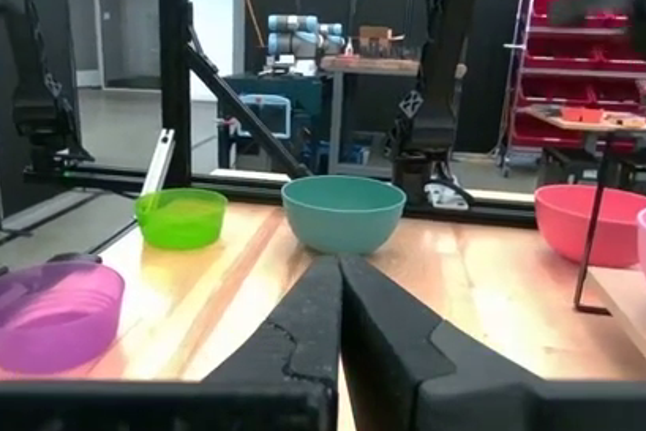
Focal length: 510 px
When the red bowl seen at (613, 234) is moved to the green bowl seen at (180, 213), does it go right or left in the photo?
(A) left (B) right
(A) left
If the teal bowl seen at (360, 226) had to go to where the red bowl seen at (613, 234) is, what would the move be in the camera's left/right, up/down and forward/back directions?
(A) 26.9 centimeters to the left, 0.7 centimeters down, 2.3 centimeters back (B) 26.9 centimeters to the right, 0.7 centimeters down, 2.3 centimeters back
(B) 26.9 centimeters to the right, 0.7 centimeters down, 2.3 centimeters back
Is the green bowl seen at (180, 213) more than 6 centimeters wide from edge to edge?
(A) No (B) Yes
(B) Yes
